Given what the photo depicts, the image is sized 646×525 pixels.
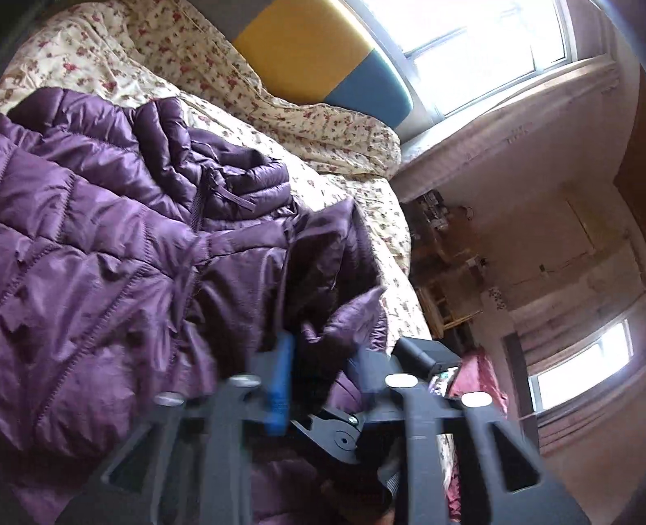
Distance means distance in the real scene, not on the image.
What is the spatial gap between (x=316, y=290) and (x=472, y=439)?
0.289ft

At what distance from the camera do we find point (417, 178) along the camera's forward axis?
1.308 metres

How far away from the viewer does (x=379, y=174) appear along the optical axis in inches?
39.46

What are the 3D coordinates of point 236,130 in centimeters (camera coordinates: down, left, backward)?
(-25.5, 16.4, -41.9)

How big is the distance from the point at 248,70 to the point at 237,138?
0.331m

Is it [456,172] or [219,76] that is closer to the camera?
[219,76]

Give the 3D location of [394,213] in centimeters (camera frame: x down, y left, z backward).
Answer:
(-18.7, -26.9, -92.0)

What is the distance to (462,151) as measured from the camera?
1.159 metres

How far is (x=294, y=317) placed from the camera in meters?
0.115

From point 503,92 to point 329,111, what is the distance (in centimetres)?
111.8

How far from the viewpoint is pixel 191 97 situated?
0.360 metres

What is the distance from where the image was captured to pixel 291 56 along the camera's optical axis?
1.899 feet

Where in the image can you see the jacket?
[98,244]

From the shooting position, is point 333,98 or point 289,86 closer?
point 289,86

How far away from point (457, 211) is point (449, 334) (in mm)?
1161

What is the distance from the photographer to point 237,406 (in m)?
0.064

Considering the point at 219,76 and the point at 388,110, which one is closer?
the point at 219,76

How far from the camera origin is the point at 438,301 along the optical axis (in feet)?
5.887
